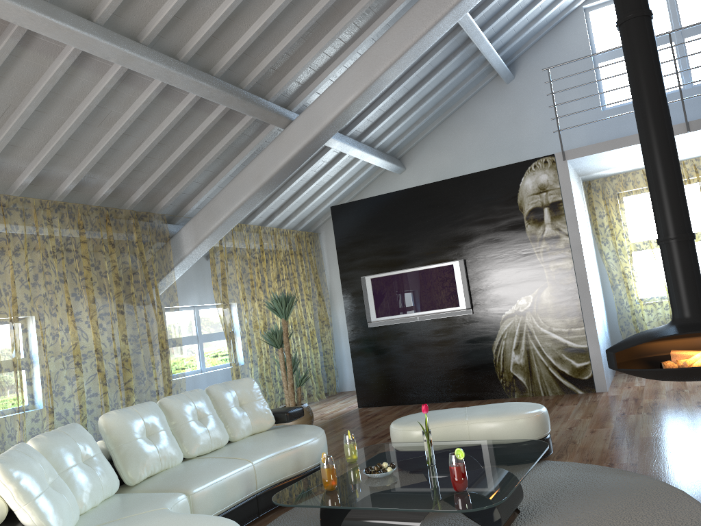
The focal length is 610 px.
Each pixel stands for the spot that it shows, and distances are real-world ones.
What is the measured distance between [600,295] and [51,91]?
637 centimetres

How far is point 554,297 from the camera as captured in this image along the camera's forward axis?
21.7 feet

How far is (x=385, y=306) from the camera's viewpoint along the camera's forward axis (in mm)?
7472

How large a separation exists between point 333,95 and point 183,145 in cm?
159

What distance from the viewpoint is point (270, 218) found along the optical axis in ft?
28.4

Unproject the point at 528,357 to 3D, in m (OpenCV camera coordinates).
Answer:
(1.97, 1.05, 6.74)

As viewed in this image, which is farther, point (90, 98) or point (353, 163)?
point (353, 163)

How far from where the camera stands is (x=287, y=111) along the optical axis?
21.0 feet

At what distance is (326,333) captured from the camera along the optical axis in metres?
21.9

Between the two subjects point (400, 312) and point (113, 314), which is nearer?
point (400, 312)

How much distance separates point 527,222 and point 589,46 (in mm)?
3011

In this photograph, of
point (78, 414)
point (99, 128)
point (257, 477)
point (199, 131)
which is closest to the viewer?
point (257, 477)

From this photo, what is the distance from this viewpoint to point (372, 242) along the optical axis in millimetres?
7623

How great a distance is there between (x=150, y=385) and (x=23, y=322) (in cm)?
246

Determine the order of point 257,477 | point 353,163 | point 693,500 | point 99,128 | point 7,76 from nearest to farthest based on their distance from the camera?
point 693,500 → point 257,477 → point 7,76 → point 99,128 → point 353,163

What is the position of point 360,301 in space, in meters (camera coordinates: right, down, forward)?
(0.13, 0.49, 7.68)

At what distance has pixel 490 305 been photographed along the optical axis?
22.8 feet

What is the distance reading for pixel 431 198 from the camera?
7.29m

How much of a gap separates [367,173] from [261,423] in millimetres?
5463

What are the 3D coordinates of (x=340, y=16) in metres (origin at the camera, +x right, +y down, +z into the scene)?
(-0.09, -2.33, 5.73)

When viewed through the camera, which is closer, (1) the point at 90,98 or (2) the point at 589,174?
(1) the point at 90,98

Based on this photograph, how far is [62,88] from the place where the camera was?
467cm

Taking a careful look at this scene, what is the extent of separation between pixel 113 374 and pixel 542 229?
746 centimetres
